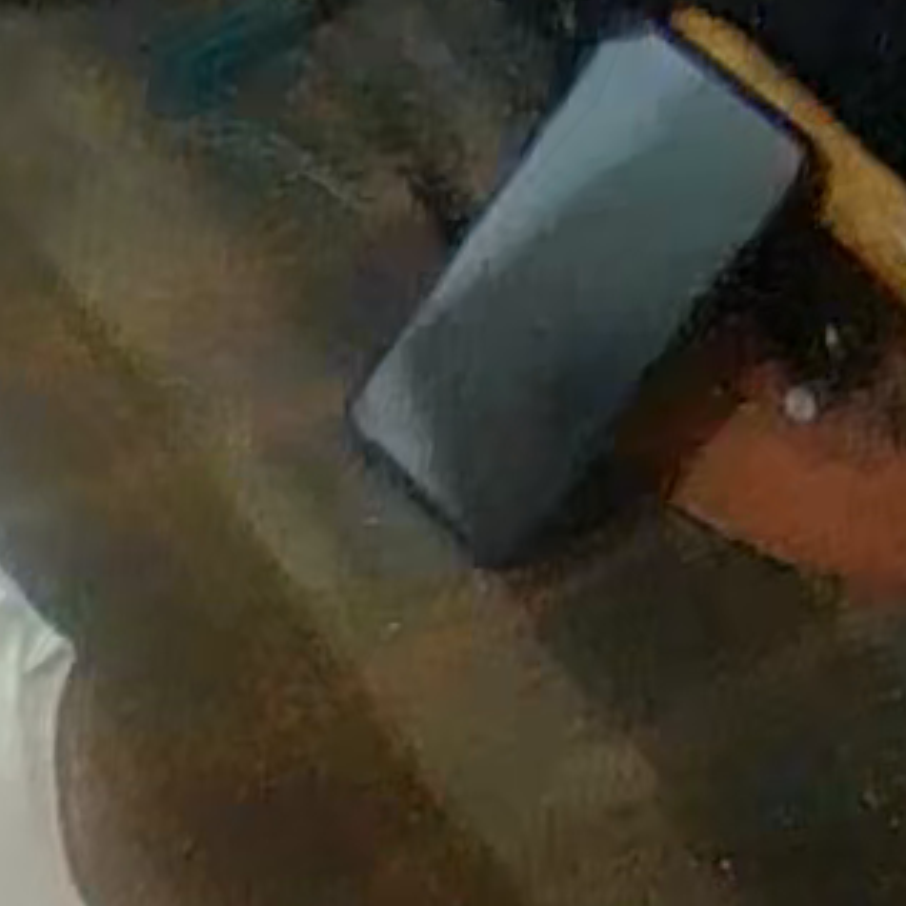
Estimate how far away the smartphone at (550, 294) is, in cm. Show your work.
Edges: (723, 73), (424, 505)
Physical size across the line of sight ≈ 17.1 cm
Size in pixels = √((723 - 424)² + (505 - 73)²) = 525 px
Focal length ≈ 1880 px
Depth = focal length × physical size / size in pixels = 1880 × 17.1 / 525 = 61.2 cm
